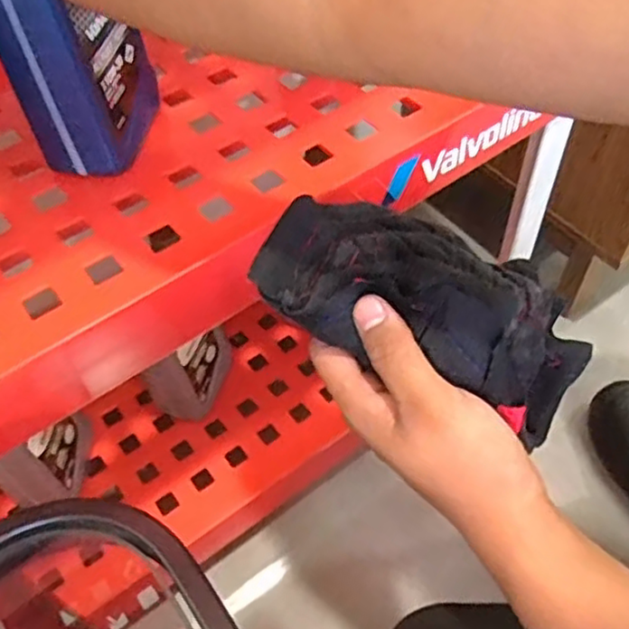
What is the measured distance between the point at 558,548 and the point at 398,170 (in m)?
0.264

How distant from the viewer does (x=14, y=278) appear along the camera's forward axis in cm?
43.4

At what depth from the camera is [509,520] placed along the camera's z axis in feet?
0.967

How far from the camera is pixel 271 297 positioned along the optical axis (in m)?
0.330

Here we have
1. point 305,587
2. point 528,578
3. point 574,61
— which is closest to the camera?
point 574,61

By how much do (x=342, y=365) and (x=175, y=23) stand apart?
0.177 meters

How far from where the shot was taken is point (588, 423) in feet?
2.742

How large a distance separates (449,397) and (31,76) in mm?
328

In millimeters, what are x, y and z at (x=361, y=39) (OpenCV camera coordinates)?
(15, -89, 213)

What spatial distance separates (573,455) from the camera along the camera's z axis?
32.39 inches

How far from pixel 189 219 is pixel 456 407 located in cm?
24.6

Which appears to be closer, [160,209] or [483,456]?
[483,456]

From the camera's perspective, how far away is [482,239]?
1.038 metres

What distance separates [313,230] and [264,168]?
146 millimetres

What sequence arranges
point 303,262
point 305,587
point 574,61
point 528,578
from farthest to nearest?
point 305,587 → point 303,262 → point 528,578 → point 574,61

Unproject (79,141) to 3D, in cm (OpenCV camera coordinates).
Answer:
(-16.4, -12.1, 45.7)

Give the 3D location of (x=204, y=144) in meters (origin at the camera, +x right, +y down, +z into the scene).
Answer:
(-0.084, -0.131, 0.503)

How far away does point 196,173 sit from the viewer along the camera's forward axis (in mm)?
486

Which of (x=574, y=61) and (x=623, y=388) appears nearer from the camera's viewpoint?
(x=574, y=61)

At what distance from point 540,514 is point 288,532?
535 millimetres

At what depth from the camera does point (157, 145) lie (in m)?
0.507

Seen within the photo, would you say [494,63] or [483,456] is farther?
[483,456]

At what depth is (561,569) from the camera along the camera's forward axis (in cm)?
28.7
